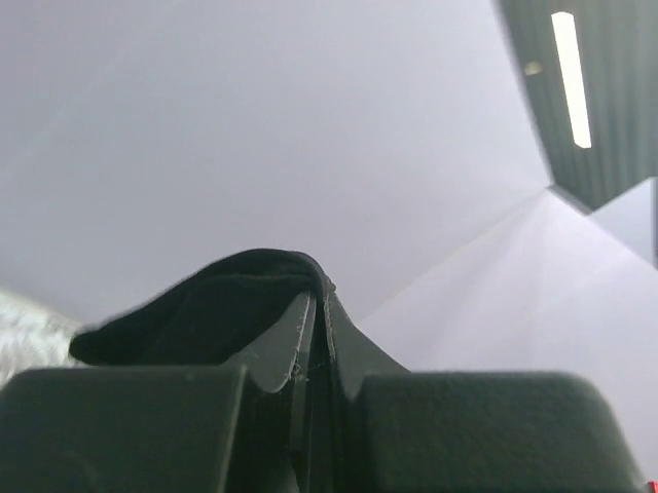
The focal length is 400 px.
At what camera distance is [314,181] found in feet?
2.598

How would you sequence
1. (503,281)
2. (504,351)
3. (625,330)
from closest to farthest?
1. (625,330)
2. (504,351)
3. (503,281)

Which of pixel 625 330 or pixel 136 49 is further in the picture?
pixel 625 330

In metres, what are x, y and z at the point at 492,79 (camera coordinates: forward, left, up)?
(0.753, -0.324, 0.322)

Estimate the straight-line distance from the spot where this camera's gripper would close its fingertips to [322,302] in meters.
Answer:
0.022

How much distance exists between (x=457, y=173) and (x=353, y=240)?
10.76 inches

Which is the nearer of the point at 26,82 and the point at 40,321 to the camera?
the point at 26,82

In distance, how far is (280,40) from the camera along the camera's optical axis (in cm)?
60.6

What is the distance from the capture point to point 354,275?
1.002 meters

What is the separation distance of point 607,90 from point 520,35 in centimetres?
48.6

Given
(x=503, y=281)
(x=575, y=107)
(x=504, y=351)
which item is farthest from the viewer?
(x=575, y=107)

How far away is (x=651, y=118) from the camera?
5.239 ft

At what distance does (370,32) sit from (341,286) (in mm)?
580

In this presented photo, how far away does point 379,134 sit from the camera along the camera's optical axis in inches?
29.99

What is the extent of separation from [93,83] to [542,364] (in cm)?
96.4

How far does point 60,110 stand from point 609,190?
2325 millimetres

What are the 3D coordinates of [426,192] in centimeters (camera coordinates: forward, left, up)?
(89.5, -23.4, 12.8)

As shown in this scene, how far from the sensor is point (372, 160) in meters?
0.799

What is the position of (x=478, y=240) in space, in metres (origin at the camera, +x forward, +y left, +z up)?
(1.022, -0.401, 0.024)

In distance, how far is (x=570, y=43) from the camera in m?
1.628

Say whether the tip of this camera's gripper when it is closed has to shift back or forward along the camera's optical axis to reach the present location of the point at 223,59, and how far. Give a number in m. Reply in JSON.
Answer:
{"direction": "forward", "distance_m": 0.452}

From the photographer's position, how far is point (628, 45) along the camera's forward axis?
1.498 m

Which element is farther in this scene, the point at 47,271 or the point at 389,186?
the point at 389,186

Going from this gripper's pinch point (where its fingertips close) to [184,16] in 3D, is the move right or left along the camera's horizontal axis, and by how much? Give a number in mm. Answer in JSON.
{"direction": "left", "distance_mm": 187}

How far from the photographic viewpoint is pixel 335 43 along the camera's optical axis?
0.629m

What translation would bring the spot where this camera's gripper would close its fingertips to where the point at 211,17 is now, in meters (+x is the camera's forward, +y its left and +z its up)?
(0.413, 0.153, 0.345)

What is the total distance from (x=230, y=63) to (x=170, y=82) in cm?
9.5
